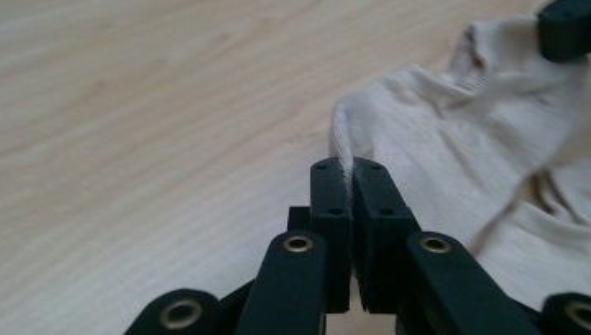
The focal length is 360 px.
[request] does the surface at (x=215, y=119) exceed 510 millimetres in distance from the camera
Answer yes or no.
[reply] No.
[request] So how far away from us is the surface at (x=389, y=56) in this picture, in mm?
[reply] 250 millimetres.
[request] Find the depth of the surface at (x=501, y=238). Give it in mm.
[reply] 169 millimetres.
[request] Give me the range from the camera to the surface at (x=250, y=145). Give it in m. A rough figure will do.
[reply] 0.21 metres.
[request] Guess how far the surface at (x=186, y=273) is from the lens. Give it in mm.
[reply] 166 millimetres.
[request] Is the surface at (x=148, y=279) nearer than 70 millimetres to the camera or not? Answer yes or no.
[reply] No.
